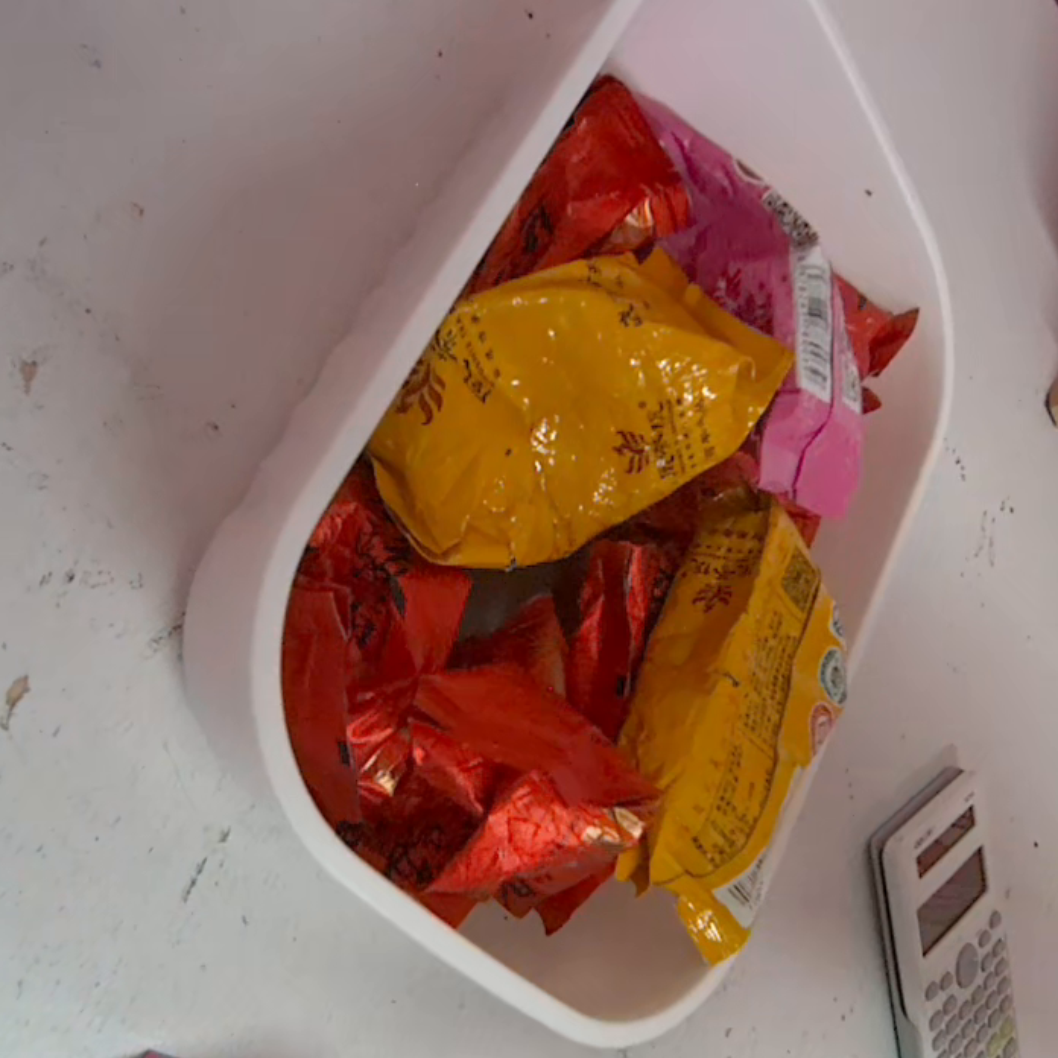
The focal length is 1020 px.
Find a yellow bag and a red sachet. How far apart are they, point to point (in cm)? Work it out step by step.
Yellow bag: pixel (590, 380), depth ≈ 22.7 cm
Red sachet: pixel (601, 202), depth ≈ 26.0 cm
Gap in the image plane ≈ 5.1 cm
Depth gap = 26.0 - 22.7 = 3.3 cm
Straight-line distance = √(gap in the image plane² + depth gap²) = √(5.1² + 3.3²) = 6.1 cm
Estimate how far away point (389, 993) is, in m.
0.273
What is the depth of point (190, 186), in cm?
22.8
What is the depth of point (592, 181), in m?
0.256
